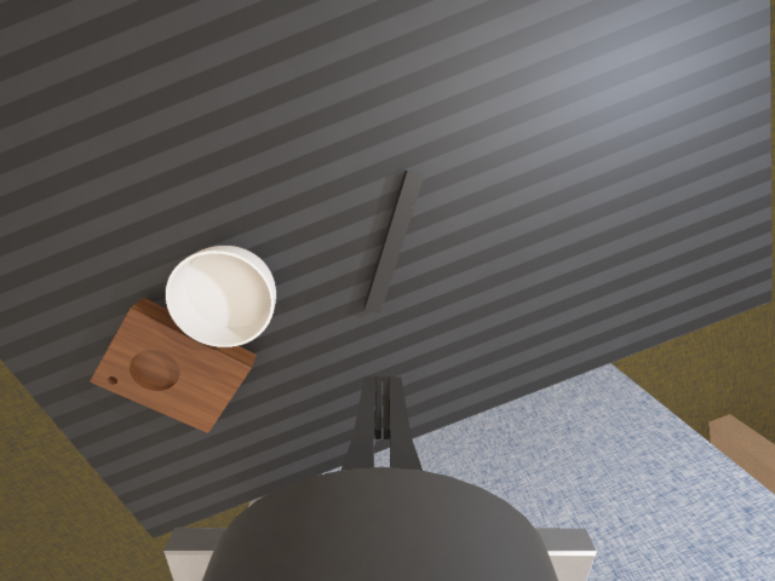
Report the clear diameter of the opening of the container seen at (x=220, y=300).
8 cm
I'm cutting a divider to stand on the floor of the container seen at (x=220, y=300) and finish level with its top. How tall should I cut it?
3 cm
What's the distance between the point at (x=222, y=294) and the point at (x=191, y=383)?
8 cm
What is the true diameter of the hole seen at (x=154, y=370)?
4 cm
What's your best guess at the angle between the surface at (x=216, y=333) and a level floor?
84°
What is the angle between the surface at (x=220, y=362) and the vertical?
89°
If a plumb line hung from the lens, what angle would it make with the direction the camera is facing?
21°
